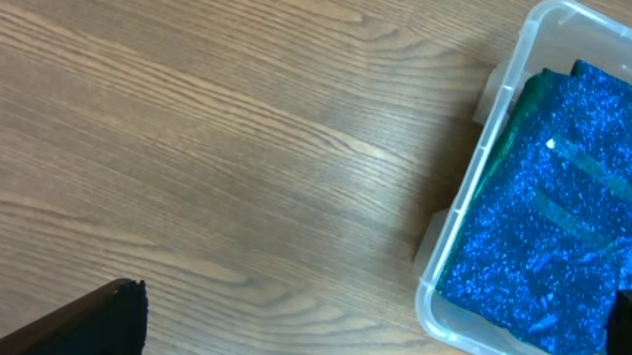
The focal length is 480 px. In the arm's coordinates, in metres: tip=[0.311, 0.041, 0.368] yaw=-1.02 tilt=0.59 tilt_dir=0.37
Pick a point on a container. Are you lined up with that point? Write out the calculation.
Container: pixel (440, 267)
Going straight down, the gripper lands at: (327, 220)
Error right in the image ≈ 0.079 m
Error up in the image ≈ -0.028 m
Image right, in the arm's axes = (cos(yaw), sin(yaw)) = (cos(-1.02), sin(-1.02)) = (0.523, -0.852)
Image up, in the arm's axes = (-sin(yaw), cos(yaw)) = (0.852, 0.523)
Move = error right × image right + error up × image up = 0.079 × (0.523, -0.852) + (-0.028) × (0.852, 0.523) = (0.017, -0.082) m
New position = tip + move = (0.311, 0.041) + (0.017, -0.082) = (0.328, -0.041) m
Length of the move = √(0.017² + (-0.082)²) = 0.084 m
Lined up (within 0.02 m)? 0.084 ≥ 0.02, so no
